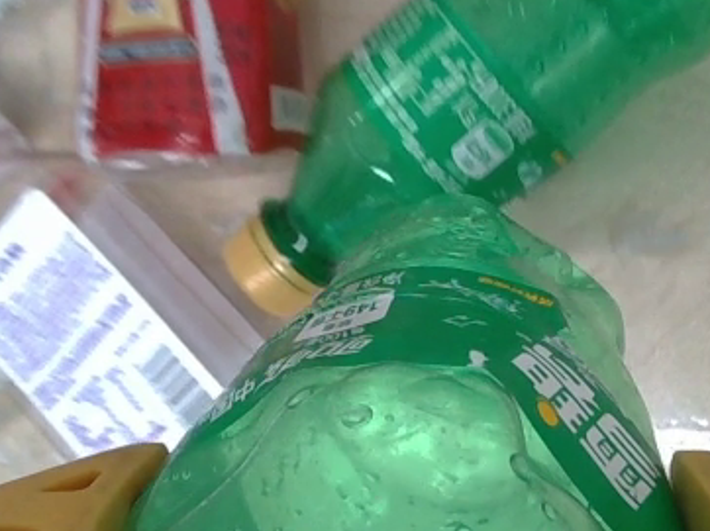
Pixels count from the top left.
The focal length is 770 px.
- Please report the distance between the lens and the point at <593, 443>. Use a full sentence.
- The point at <593, 443> is at a depth of 8.1 cm.
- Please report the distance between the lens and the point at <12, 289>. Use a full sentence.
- The point at <12, 289> is at a depth of 24.5 cm.
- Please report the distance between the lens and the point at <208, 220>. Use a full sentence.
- The point at <208, 220> is at a depth of 26.9 cm.
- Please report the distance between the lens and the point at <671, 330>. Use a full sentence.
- The point at <671, 330> is at a depth of 22.8 cm.
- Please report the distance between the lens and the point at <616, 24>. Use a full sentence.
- The point at <616, 24> is at a depth of 17.0 cm.
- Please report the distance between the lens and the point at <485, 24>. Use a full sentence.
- The point at <485, 24> is at a depth of 17.6 cm.
